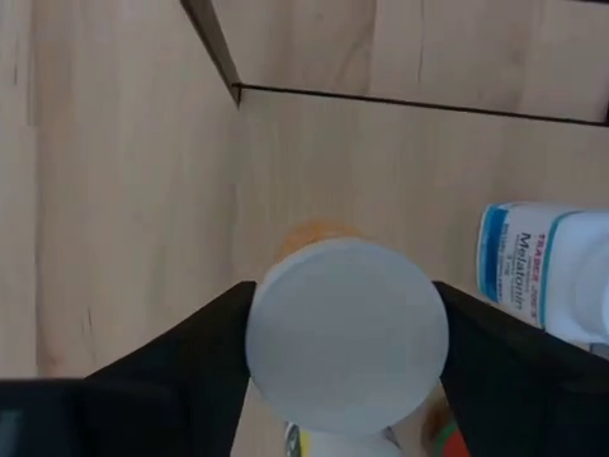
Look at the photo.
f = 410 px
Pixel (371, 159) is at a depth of 7.8 inches.
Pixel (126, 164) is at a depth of 9.3 inches.
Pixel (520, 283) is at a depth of 6.7 inches.
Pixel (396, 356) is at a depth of 3.5 inches.
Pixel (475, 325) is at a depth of 3.2 inches.
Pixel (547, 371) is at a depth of 2.4 inches.
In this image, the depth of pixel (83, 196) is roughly 9.3 inches.
